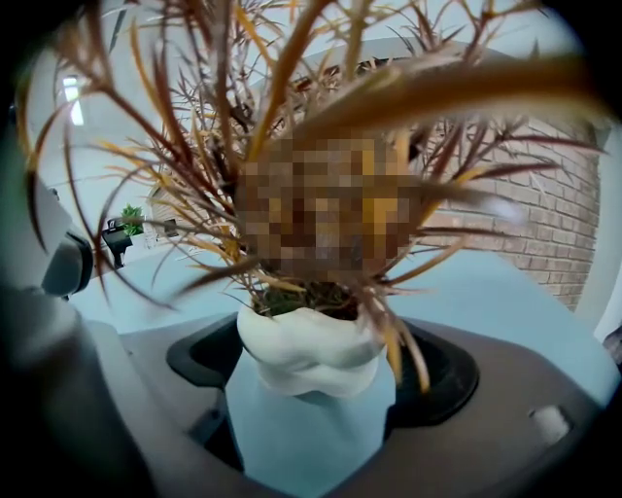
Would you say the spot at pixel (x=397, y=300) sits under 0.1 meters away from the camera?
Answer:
No
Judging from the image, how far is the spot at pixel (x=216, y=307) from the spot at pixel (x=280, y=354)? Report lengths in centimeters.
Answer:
About 16.7 centimeters
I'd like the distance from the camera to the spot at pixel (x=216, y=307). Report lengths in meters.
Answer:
About 0.178 meters
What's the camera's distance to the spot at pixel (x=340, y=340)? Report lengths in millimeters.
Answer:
About 63 millimeters
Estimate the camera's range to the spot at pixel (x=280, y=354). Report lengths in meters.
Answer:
About 0.066 meters
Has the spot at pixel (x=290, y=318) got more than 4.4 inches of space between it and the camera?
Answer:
No
